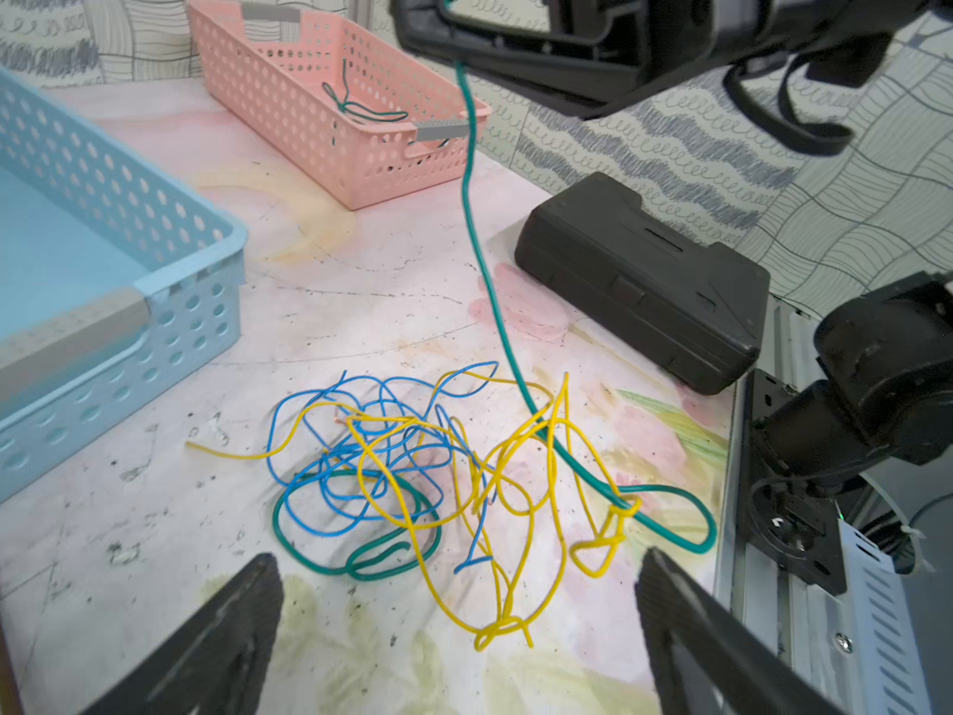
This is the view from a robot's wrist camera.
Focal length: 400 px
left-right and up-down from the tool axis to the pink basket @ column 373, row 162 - 0.081 m left, 0.063 m up
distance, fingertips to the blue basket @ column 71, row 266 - 0.326 m
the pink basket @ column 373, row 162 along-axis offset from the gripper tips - 0.351 m
